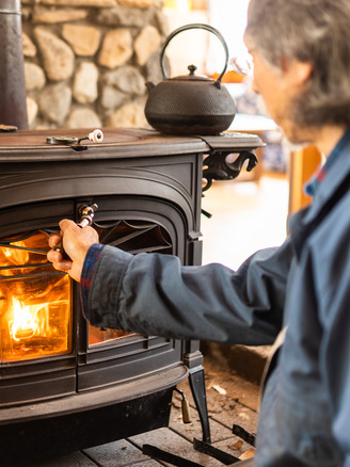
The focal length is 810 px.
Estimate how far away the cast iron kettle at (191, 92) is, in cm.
229.3
